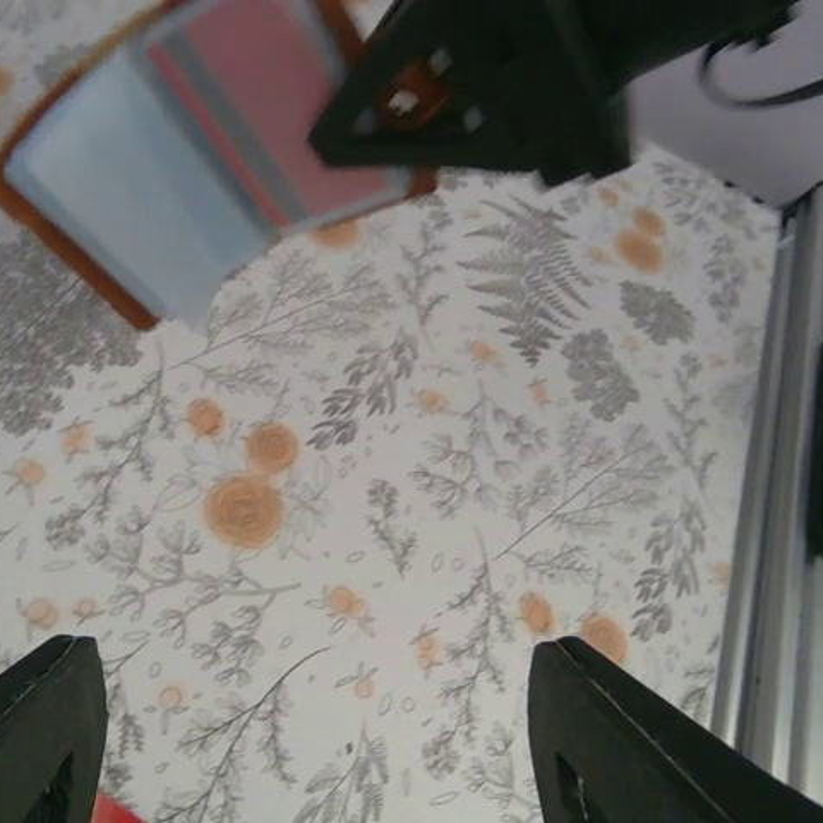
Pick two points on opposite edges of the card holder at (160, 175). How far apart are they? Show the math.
Physical size ≈ 13.1 cm
Edge pixels: (43, 242), (345, 68)
Size in pixels = sqrt((345 - 43)^2 + (242 - 68)^2) = 349 px
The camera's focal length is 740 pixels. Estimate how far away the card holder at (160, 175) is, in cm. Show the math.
Distance from the camera = focal length * physical size / size in pixels = 740 * 13.1 / 349 = 27.8 cm
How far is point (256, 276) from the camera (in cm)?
45.4
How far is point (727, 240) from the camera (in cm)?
60.7
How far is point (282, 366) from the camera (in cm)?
42.6
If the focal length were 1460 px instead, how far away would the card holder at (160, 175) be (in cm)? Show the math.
Distance from the camera = focal length * physical size / size in pixels = 1460 * 13.1 / 349 = 54.8 cm
